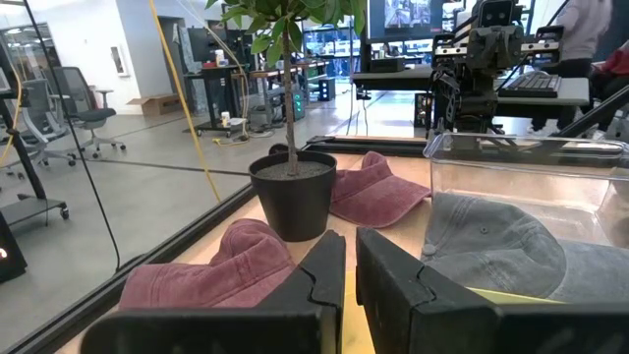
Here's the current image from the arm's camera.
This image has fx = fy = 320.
Point x=379, y=263 vs point x=245, y=221, which is nearer the lens?
=> It's point x=379, y=263.
Is it the case that point x=451, y=139 is closer to the camera than point x=432, y=217? Write 1 for yes and 0 for no.
=> 0
what is distance of point x=289, y=41 to the camera
A rough figure will do.
=> About 389 mm.
how far apart point x=432, y=217 and point x=289, y=41
A rough figure will do.
=> It comes to 285 mm.
